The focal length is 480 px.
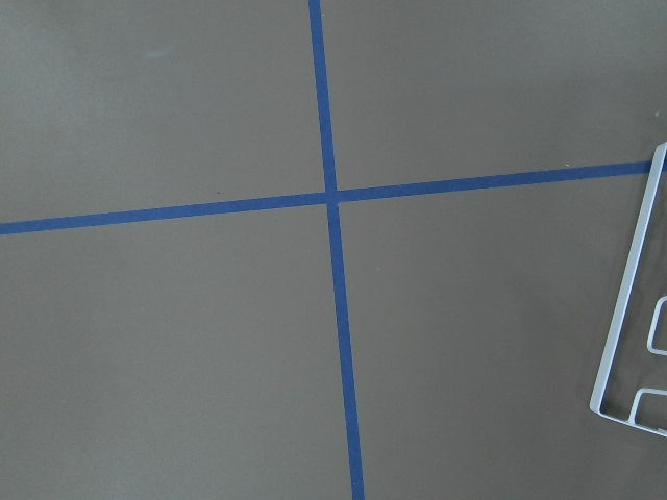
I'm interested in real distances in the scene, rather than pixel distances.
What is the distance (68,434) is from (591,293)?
45.9 centimetres

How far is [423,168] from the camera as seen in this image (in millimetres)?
411

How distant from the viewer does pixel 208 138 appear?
0.422 metres

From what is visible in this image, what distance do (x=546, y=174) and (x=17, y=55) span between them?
480 mm

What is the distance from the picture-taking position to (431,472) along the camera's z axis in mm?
399

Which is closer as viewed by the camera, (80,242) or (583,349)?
(583,349)

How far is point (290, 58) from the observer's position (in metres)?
0.423

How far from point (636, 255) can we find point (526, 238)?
88 mm

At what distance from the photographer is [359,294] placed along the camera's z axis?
0.409 metres

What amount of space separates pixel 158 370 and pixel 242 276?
108mm

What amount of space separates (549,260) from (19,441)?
1.577 feet

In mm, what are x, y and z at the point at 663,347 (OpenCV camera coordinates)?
(267, 77, 389)

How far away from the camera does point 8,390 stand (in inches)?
16.63

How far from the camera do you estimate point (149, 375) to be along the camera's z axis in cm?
41.6

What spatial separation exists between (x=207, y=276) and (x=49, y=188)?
0.537 feet

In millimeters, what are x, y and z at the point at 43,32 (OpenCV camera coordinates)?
(-263, -199, 436)

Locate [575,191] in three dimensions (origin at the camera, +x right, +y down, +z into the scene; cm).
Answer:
(20.2, -5.1, 40.3)

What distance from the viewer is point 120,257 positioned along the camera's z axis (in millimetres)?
422

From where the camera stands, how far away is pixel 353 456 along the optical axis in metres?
0.403
